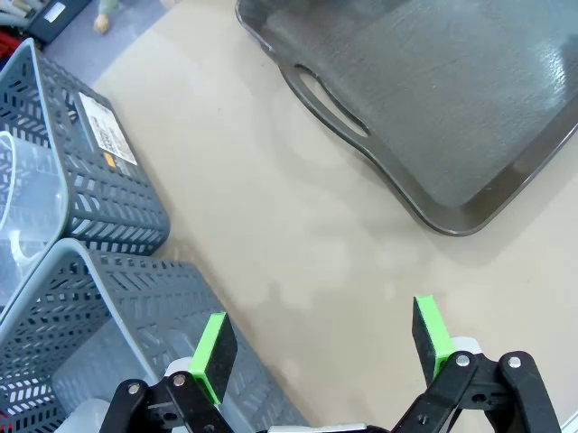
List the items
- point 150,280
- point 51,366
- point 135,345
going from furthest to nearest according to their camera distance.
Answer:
point 51,366
point 150,280
point 135,345

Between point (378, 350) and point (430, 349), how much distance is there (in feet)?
0.450

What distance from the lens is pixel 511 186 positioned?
0.643ft

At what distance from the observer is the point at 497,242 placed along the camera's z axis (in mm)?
216

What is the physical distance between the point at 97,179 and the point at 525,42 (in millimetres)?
374

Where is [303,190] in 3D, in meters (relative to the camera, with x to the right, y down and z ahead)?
(0.009, -0.024, 0.255)

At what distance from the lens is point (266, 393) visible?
21.6 centimetres

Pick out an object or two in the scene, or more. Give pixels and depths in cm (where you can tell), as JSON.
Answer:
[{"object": "grey basket", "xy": [109, 180], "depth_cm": 21.3}, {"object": "tray", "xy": [433, 108], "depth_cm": 23.2}, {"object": "beaker", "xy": [18, 203]}]

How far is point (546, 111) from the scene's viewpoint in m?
0.207

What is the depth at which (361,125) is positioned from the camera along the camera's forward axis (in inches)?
9.60

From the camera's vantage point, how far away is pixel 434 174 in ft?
0.750

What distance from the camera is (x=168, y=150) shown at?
28.8cm

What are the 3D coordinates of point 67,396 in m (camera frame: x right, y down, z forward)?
(-0.269, 0.210, 0.286)

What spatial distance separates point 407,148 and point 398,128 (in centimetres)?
1.7

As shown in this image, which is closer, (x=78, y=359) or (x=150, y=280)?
(x=150, y=280)

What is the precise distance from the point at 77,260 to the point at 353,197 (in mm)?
196

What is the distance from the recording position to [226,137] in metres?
0.275

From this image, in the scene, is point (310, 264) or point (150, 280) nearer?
point (150, 280)
